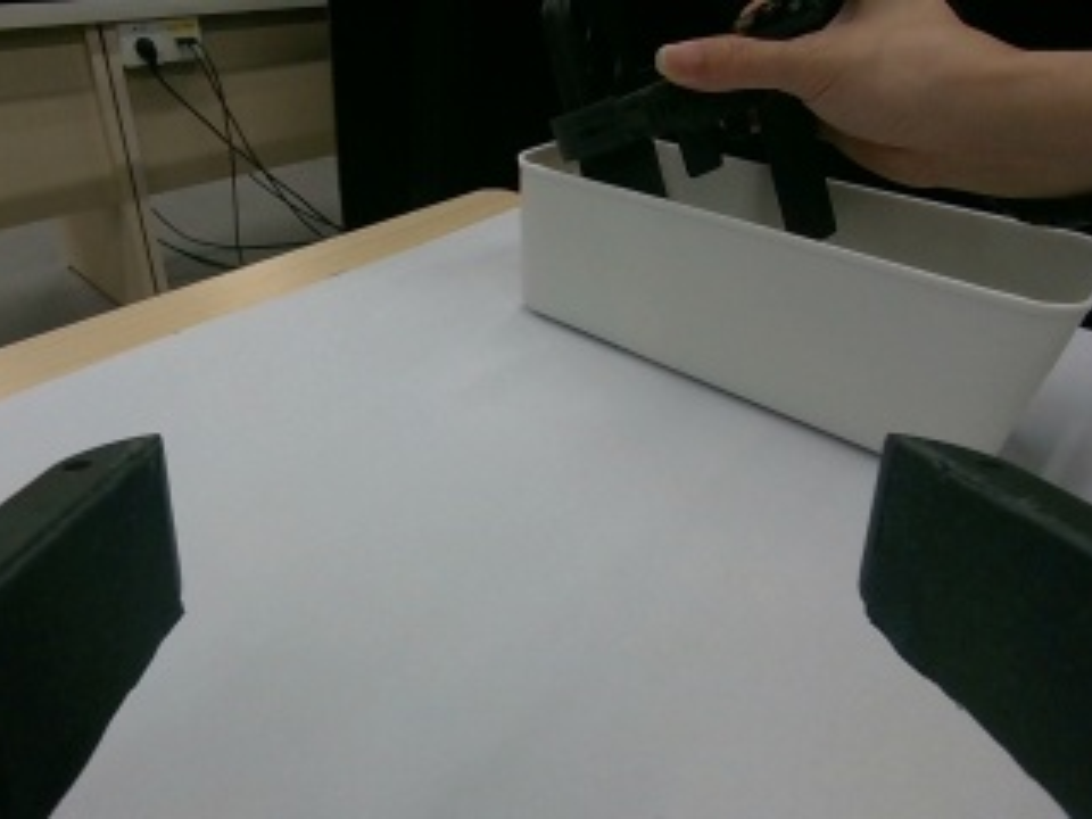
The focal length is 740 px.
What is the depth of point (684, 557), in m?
0.30
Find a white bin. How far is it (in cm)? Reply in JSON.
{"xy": [888, 329], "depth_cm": 31.9}
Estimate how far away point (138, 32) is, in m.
1.50
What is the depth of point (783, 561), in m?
0.30
